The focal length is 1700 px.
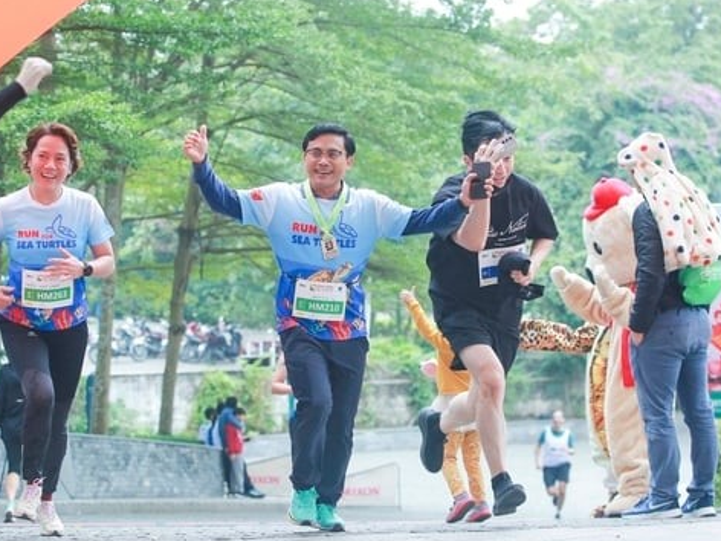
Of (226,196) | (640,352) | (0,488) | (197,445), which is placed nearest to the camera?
(226,196)

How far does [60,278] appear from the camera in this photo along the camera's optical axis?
26.9 ft

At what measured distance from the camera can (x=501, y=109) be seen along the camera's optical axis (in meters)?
26.6

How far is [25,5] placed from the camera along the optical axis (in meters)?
7.33

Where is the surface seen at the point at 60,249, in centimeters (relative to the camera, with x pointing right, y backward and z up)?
(-147, -832, 10)

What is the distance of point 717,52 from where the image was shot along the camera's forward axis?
48.5m

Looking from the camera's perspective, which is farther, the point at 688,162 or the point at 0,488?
the point at 688,162

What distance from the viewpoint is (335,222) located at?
819 cm

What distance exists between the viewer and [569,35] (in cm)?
4636

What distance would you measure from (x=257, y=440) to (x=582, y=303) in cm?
2491

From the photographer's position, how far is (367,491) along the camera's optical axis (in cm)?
2446

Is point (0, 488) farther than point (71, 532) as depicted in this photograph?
Yes

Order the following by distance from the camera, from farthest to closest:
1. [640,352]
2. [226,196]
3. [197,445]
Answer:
[197,445], [640,352], [226,196]

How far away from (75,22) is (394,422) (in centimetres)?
2235

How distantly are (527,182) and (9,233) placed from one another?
2780mm

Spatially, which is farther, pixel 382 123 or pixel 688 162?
pixel 688 162

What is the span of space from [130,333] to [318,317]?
3884 cm

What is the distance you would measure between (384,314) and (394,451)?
7.14 metres

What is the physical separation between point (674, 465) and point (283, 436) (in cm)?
2728

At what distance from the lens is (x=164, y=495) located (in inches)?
953

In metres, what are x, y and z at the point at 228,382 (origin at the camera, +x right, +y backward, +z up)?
(-2.76, -35.41, -2.34)

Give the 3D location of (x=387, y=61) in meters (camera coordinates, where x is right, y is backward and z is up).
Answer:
(0.37, -23.43, 2.88)

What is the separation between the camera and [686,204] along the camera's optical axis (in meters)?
9.27
